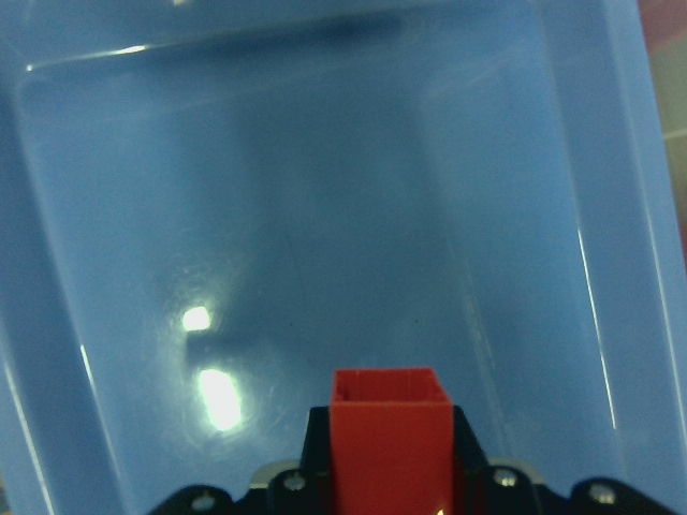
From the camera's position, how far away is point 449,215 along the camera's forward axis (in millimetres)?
214

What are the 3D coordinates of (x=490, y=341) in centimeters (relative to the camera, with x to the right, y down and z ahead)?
(6.3, 3.6, 21.9)

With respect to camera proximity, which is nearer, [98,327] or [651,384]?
[98,327]

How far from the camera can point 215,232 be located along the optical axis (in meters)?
0.197

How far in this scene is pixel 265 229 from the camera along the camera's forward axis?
20.0cm

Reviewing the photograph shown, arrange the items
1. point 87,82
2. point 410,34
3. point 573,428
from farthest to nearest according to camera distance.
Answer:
point 573,428 → point 410,34 → point 87,82

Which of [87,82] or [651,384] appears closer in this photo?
[87,82]

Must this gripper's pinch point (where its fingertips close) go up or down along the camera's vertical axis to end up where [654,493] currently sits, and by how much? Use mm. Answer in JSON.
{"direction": "down", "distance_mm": 47}

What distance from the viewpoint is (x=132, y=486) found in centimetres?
19.5

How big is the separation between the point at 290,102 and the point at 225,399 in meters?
0.122

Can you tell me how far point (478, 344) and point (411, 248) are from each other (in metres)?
0.052

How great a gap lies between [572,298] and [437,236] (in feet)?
0.231

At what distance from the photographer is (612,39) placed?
196 mm

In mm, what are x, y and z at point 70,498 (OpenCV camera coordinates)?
(-96, 83, 172)

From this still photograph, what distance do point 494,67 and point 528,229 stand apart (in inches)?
2.84

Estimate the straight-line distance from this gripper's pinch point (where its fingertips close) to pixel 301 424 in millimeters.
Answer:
56

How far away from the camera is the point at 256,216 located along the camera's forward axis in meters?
0.199

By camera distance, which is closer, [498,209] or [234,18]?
[234,18]

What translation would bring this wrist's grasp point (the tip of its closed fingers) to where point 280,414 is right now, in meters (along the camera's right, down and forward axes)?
(-0.039, 0.006, 0.044)

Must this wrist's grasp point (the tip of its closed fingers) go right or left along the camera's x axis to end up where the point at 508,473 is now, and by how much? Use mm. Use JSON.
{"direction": "right", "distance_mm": 24}

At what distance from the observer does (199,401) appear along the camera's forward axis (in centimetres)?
19.8

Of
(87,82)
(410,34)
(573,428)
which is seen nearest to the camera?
(87,82)

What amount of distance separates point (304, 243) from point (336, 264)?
1.6 centimetres

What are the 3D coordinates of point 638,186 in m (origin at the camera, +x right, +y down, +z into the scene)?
(0.117, -0.029, 0.199)

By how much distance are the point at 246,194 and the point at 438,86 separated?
0.305 ft

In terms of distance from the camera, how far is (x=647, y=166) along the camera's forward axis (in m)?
0.198

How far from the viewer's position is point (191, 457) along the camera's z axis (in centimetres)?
19.9
